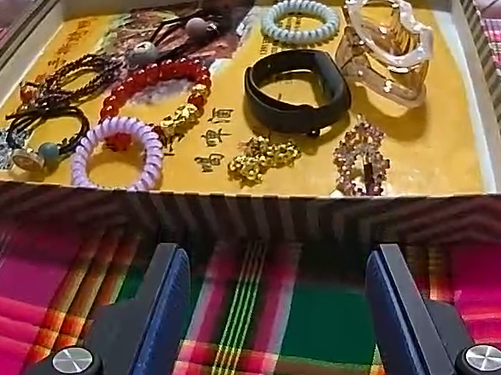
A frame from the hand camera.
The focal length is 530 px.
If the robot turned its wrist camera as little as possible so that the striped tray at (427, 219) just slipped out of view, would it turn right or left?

left

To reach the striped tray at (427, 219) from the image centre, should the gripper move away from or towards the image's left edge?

away from

